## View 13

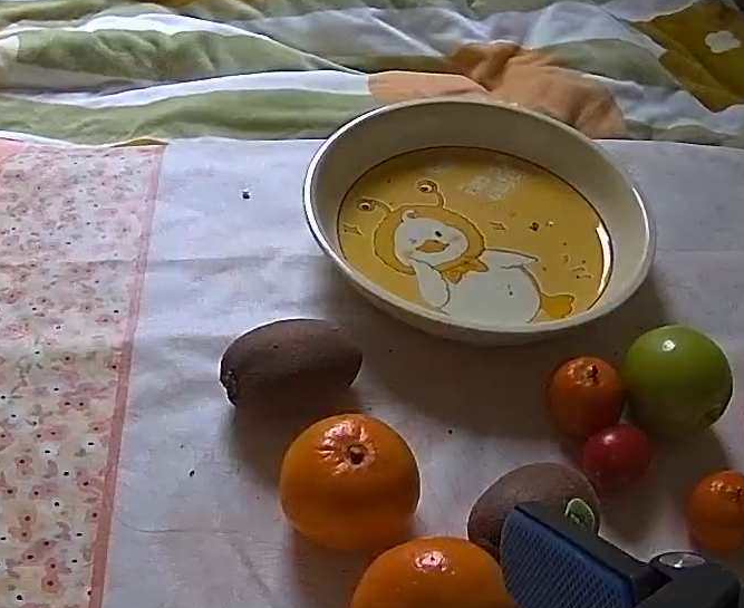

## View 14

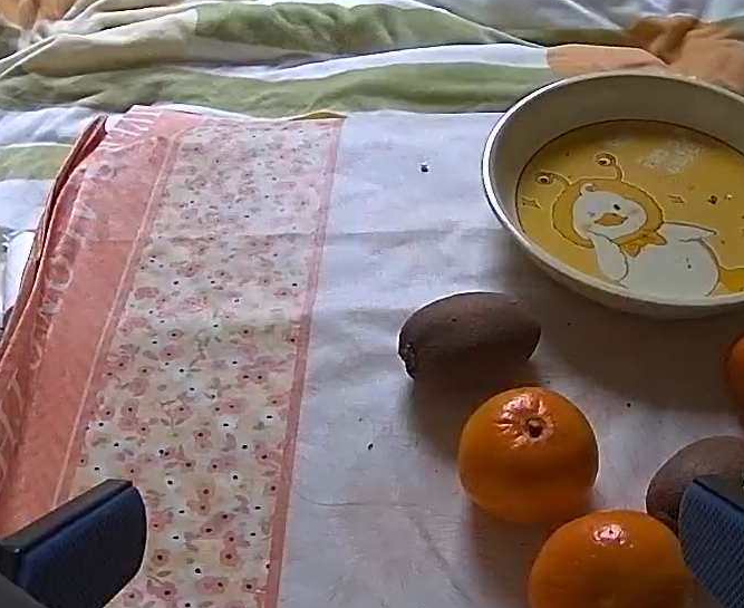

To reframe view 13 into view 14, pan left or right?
left
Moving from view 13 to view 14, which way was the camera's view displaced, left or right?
left
